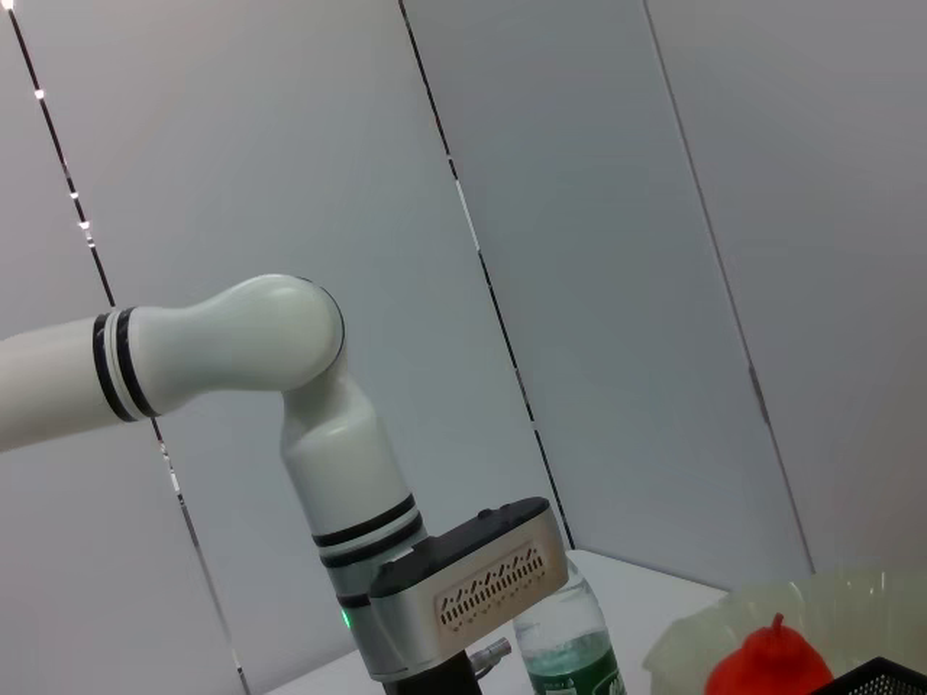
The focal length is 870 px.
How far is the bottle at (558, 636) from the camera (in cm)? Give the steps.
True span ≈ 6.0 cm
Endpoints: (518, 648), (605, 623)
Span in pixels = sqrt((605 - 518)^2 + (648 - 623)^2) = 91 px
Depth = focal length * true span / span in pixels = 870 * 6.0 / 91 = 57.4 cm
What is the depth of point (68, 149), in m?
0.888
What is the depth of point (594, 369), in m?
0.904
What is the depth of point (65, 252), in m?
0.880
